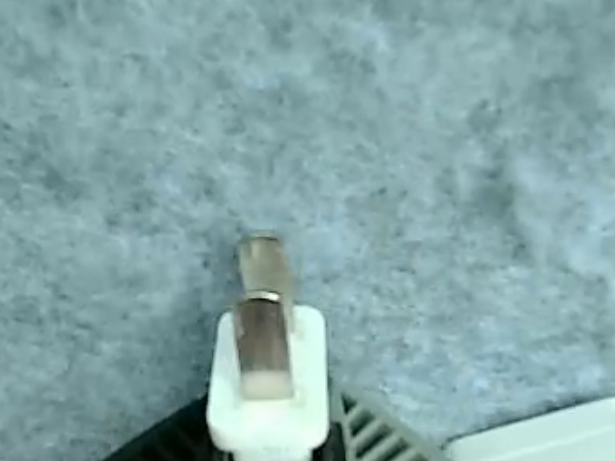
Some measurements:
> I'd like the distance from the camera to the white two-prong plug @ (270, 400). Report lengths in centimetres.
About 10.4 centimetres from the camera.
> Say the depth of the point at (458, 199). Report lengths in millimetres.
It's roughly 108 millimetres from the lens.
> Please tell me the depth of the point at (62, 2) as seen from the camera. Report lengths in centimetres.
9.8 centimetres, roughly.
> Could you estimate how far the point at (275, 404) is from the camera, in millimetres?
104 millimetres or so.
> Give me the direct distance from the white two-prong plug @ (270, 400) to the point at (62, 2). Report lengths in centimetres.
About 5.4 centimetres apart.
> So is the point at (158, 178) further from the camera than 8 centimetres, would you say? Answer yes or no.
yes
